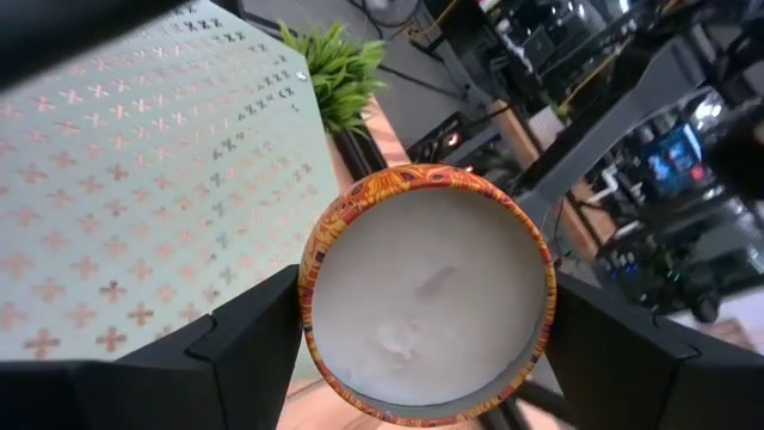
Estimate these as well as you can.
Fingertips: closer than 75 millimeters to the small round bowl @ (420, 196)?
yes
